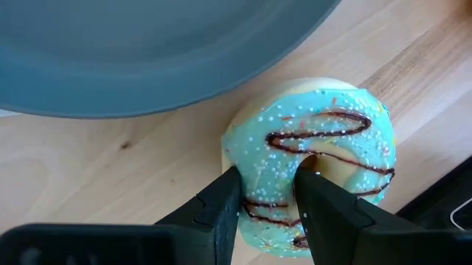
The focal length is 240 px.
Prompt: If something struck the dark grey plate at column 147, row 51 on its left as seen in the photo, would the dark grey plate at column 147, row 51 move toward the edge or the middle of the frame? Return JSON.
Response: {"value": "the middle"}

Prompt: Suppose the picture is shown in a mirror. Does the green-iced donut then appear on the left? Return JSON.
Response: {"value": "yes"}

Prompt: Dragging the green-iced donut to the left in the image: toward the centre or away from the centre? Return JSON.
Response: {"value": "toward the centre"}

